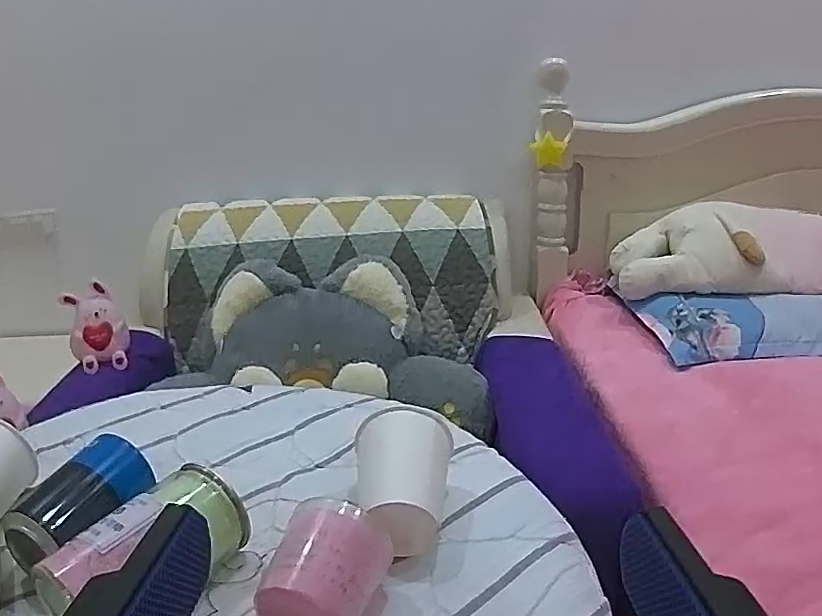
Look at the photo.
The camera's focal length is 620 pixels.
<question>If the white paper cup @ (403, 445) and the blue-capped dark can @ (109, 472) swapped places, which one would move rightward in the picture, the blue-capped dark can @ (109, 472) or the white paper cup @ (403, 445)?
a: the white paper cup
b: the blue-capped dark can</question>
<answer>b</answer>
<question>Is this statement true or false: the blue-capped dark can @ (109, 472) is not to the right of the pink cup @ (320, 581)?
a: true
b: false</question>
<answer>a</answer>
